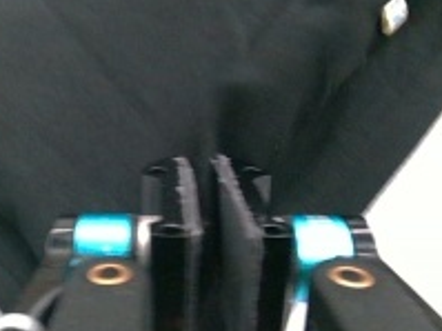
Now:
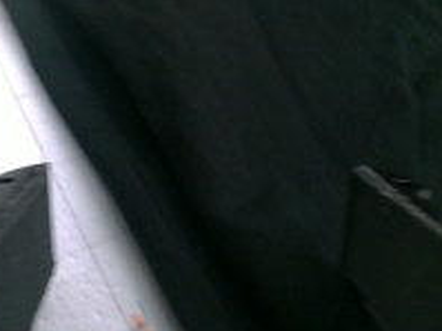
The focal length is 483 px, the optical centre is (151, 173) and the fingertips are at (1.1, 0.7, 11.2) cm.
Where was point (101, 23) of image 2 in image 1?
out of view
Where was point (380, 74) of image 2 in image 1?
[218, 49]
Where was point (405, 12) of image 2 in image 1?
out of view
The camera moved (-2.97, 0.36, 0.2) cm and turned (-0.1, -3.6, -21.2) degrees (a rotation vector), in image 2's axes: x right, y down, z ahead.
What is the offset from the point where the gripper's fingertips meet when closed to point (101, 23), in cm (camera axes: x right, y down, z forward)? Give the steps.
Same point in image 1: out of view, so can't triangulate
Estimated depth ≈ 12.8 cm
Right of the camera = (x - centre x) · depth / focal length = (101 - 151) · 12.8 / 483 = -1.3 cm
Down from the camera = (y - centre y) · depth / focal length = (23 - 173) · 12.8 / 483 = -4.0 cm
From the fingertips = (right, down, depth) - fingertips = (-1.3, -4.0, 12.8) - (1.1, 0.7, 11.2) = (-2.4, -4.7, 1.6) cm
If I closed now, would that point be between the fingertips? no
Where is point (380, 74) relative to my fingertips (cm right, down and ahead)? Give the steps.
Same point in image 1: (218, 49)
Lens distortion: small
With the camera's turn undone = (218, 49) rotated by (0.1, 3.6, 21.2) degrees = (290, 85)
Shift in x = 290 - 380 = -90 px
Pixels from centre = 290 - 151 = 139 px
Depth = (focal length · move right - pixels from centre · move ahead) / shift = (483 · (-2.97) - 139 · 0.2) / (-90) = (-1434.51 - 27.8) / (-90) = -1462.31 / (-90) = 16.2 cm
Right of the camera = (x - centre x) · depth / focal length = (380 - 151) · 16.2 / 483 = 7.7 cm
Down from the camera = (y - centre y) · depth / focal length = (74 - 173) · 16.2 / 483 = -3.3 cm
From the fingertips = (right, down, depth) - fingertips = (7.7, -3.3, 16.2) - (1.1, 0.7, 11.2) = (6.6, -4.0, 5.0) cm
If I closed now, would that point be between the fingertips? no
